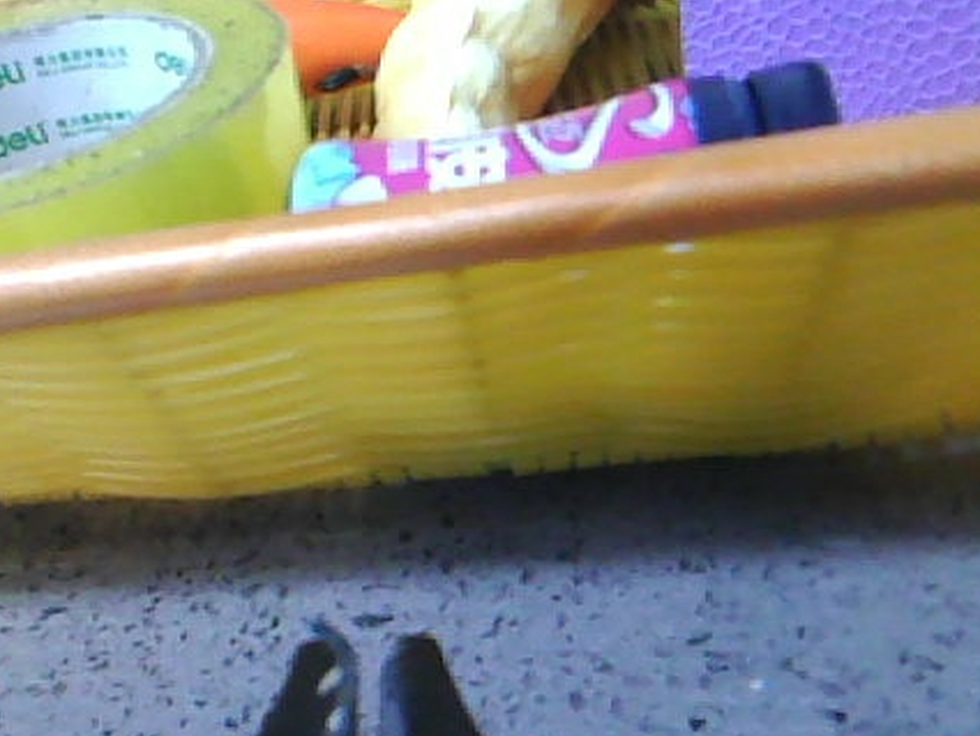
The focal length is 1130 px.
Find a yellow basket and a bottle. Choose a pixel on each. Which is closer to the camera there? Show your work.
Yellow basket: pixel (854, 284), depth ≈ 12.8 cm
Bottle: pixel (679, 114), depth ≈ 16.3 cm
Depths: 12.8 < 16.3
Closer to the camera: yellow basket
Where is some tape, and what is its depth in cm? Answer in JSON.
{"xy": [79, 114], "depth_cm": 26.5}
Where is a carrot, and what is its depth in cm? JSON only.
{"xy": [340, 33], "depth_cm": 28.6}
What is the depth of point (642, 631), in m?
0.16
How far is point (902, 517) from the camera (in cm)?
17.1
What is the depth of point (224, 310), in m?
0.14
